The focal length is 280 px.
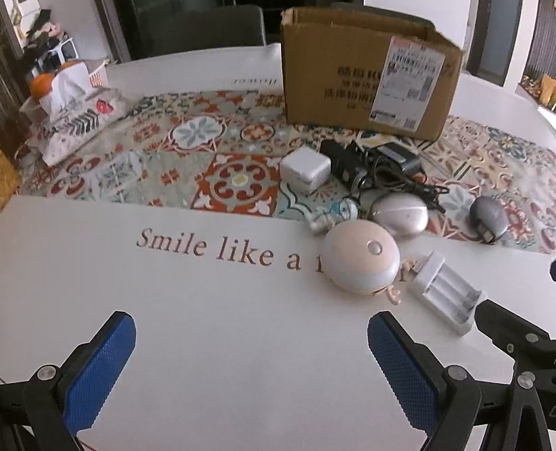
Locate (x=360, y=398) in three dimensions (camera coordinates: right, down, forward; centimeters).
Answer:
(6.7, 13.2, 18.2)

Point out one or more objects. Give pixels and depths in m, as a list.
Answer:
- silver oval case (399, 214): 0.253 m
- open cardboard box (369, 69): 0.299 m
- grey round case (489, 218): 0.250 m
- white table (209, 312): 0.230 m
- white battery charger (447, 292): 0.228 m
- patterned pouch (80, 124): 0.381 m

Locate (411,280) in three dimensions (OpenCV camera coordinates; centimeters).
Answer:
(12.1, 4.8, 23.1)

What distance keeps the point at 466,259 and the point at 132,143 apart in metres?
0.484

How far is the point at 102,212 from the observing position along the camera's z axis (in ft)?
1.005

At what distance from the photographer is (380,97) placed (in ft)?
1.072

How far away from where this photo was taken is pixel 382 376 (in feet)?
0.626

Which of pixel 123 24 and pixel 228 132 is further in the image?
pixel 123 24

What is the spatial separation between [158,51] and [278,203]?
797mm

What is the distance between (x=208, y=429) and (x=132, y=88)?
2.221ft

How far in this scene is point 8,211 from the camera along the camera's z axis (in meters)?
0.324

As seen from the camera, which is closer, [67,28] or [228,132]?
[228,132]

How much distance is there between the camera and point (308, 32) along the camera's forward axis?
0.901 feet

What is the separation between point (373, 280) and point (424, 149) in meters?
0.250

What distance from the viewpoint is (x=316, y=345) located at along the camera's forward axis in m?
0.210

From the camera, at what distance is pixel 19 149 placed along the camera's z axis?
402 millimetres

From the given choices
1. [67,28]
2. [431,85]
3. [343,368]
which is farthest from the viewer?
[67,28]

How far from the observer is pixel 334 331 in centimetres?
21.7
